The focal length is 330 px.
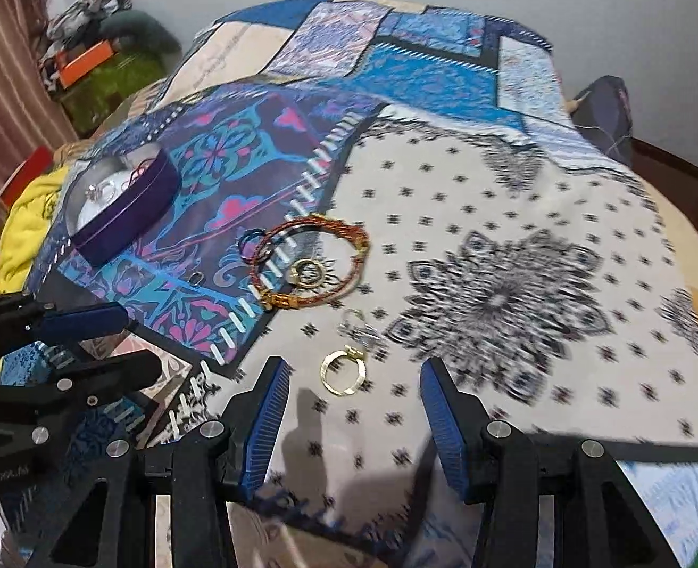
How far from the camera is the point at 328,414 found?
13.0 centimetres

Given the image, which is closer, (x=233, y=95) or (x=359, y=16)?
(x=233, y=95)

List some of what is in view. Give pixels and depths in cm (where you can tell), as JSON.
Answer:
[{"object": "patchwork bedspread", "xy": [521, 210], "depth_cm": 17.1}, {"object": "gold ring", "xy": [344, 371]}]

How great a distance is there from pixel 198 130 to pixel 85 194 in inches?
4.45

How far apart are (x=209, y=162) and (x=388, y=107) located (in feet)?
0.477

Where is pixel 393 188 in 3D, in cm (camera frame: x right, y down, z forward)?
(2.6, -5.6, 18.7)

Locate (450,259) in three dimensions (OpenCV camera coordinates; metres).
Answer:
(0.053, -0.013, 0.167)

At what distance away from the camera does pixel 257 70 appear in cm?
46.8

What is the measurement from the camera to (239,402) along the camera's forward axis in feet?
0.286

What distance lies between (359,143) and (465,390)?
0.528 feet

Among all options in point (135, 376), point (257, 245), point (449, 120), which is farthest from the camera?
point (449, 120)

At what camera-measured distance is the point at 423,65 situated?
1.416 ft

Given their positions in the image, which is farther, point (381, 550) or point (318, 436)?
point (318, 436)

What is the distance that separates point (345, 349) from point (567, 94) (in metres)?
1.527

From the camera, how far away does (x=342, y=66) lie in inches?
17.44

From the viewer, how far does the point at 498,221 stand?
173 millimetres

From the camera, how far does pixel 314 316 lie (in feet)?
0.515

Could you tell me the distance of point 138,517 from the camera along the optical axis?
0.048 meters
